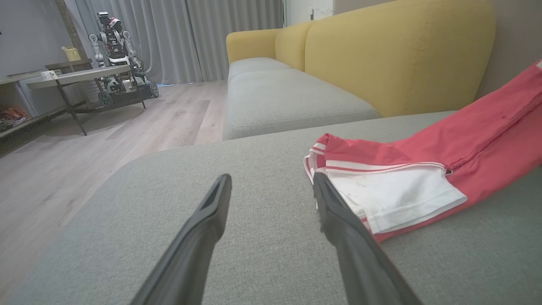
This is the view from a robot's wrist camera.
In this image, the depth of the yellow watering can at (72,53) is roughly 2.220 meters.
The distance from the camera to the spot at pixel (482,234) is 0.219 meters.
Comparing the metal-legged table at (80,75) with the wheeled machine at (112,42), the nearer to the camera is the metal-legged table.
The spot at pixel (430,173) appears at a camera distance of 0.259 meters.
